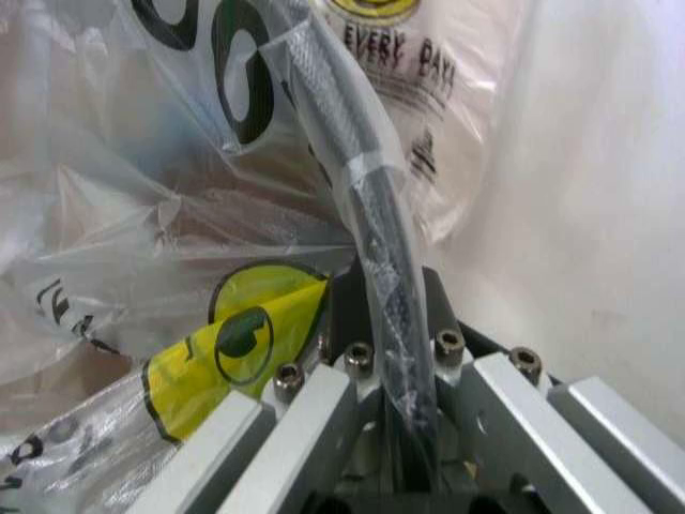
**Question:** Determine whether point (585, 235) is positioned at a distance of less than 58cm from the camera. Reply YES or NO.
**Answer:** YES

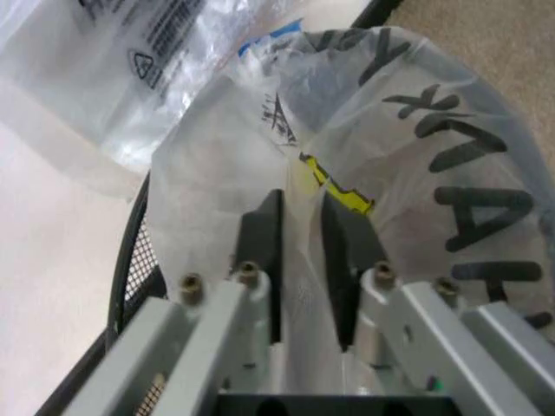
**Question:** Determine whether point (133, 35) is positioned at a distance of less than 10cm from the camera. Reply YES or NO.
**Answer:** NO

